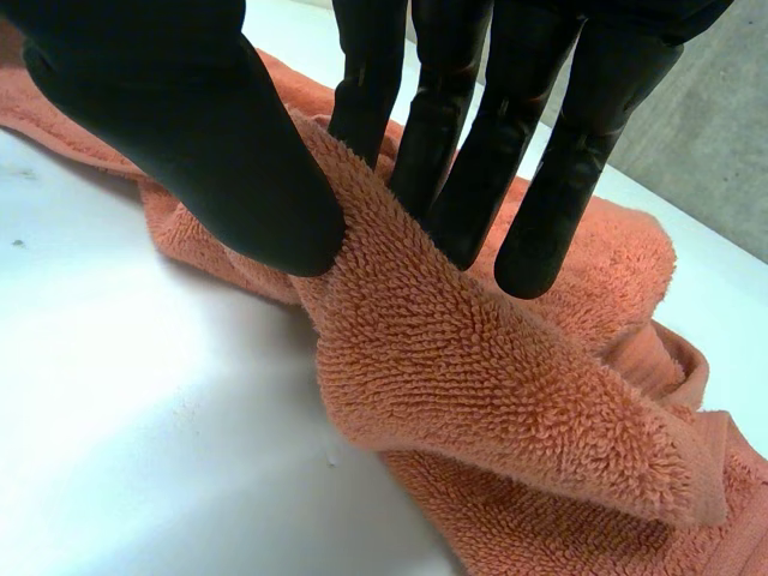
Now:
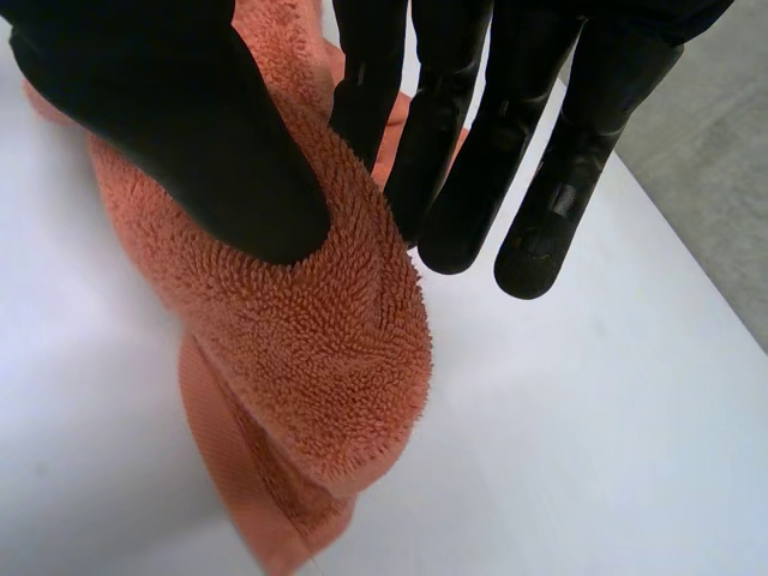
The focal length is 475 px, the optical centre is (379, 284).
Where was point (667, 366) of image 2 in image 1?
[753, 355]
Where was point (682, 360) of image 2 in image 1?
[764, 343]
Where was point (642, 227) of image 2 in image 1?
[654, 217]
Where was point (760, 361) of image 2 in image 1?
out of view
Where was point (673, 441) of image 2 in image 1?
out of view
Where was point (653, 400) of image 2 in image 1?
[758, 398]
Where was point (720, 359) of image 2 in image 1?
out of view
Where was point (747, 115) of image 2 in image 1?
[715, 79]
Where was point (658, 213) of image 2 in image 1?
[661, 200]
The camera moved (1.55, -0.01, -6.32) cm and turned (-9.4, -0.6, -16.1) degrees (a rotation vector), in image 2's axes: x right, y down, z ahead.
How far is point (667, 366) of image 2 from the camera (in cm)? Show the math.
In image 1: (753, 355)
Lens distortion: small
With the camera's turn undone = (753, 355) rotated by (9.4, 0.6, 16.1) degrees = (727, 377)
Disparity in x = 727 - 667 = 60 px
Pixels from centre = 727 - 379 = 348 px
Depth = (focal length × move right - pixels from centre × move ahead) / disparity = (475 × 1.55 - 348 × (-6.32)) / 60 = (736.25 - (-2199.36)) / 60 = 2935.61 / 60 = 48.9 cm
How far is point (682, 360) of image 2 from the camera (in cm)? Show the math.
In image 1: (764, 343)
Lens distortion: small
With the camera's turn undone = (764, 343) rotated by (9.4, 0.6, 16.1) degrees = (742, 369)
Disparity in x = 742 - 682 = 60 px
Pixels from centre = 742 - 379 = 363 px
Depth = (focal length × move right - pixels from centre × move ahead) / disparity = (475 × 1.55 - 363 × (-6.32)) / 60 = (736.25 - (-2294.16)) / 60 = 3030.41 / 60 = 50.5 cm
